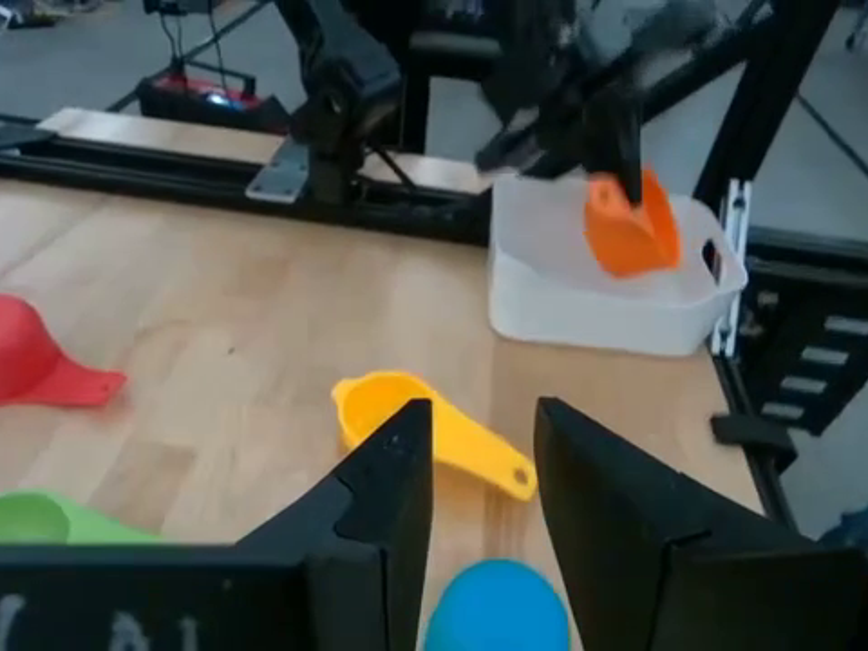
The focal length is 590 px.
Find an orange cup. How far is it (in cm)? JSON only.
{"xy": [630, 234], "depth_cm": 44.4}
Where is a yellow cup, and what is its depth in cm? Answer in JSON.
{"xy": [373, 396], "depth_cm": 38.7}
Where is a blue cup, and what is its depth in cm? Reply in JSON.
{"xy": [501, 612], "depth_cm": 28.3}
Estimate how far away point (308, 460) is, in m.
0.38
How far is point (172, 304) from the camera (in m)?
0.48
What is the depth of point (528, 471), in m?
0.36
